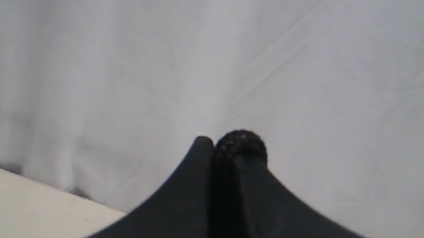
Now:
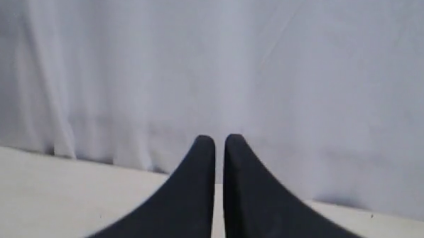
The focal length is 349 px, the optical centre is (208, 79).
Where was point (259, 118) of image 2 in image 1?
hidden
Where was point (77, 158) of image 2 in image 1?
out of view
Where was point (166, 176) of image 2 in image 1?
[88, 202]
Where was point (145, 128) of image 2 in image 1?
[75, 140]
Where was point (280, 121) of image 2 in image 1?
hidden
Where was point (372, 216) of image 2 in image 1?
out of view
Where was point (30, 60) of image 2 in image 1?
out of view
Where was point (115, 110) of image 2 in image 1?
[40, 111]
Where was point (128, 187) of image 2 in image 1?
[36, 211]
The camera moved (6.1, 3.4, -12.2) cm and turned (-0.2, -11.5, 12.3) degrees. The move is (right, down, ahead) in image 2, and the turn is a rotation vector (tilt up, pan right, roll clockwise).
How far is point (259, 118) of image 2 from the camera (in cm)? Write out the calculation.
Same point in image 1: hidden, so can't triangulate
Estimated depth: about 71.1 cm
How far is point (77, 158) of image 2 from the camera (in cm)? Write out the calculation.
Same point in image 1: out of view, so can't triangulate
Estimated depth: about 88.4 cm
